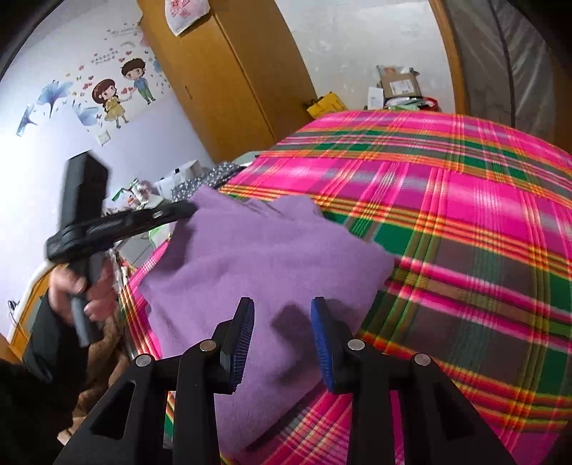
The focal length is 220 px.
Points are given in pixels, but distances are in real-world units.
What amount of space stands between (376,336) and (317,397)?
61mm

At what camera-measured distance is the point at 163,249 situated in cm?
36.3

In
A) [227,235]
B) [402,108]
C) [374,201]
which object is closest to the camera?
[227,235]

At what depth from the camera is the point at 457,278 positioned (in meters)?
0.139

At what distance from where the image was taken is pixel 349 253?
0.163m

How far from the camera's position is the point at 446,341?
0.113 meters

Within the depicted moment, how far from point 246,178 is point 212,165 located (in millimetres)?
1572

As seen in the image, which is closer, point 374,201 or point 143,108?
point 374,201

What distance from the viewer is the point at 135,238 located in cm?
103.1

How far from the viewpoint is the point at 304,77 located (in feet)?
3.937

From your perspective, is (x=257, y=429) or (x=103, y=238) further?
(x=103, y=238)

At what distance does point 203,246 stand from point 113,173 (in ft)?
5.159

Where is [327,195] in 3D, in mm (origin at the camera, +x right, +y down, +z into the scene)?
(56, -65, 282)

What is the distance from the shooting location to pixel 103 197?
195 mm

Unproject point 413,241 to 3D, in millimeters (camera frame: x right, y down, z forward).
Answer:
(121, -3, 182)

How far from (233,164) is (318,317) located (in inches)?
26.94

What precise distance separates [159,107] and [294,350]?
188.8 centimetres

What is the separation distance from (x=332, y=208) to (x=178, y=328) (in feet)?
0.722

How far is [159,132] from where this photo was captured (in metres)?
1.334

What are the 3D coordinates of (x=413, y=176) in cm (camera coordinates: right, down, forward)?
(17.0, -9.0, 24.5)

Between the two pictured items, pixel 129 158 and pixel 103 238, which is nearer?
pixel 103 238

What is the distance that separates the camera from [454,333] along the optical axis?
11.3 cm

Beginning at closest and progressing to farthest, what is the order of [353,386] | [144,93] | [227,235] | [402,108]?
[353,386] < [227,235] < [402,108] < [144,93]
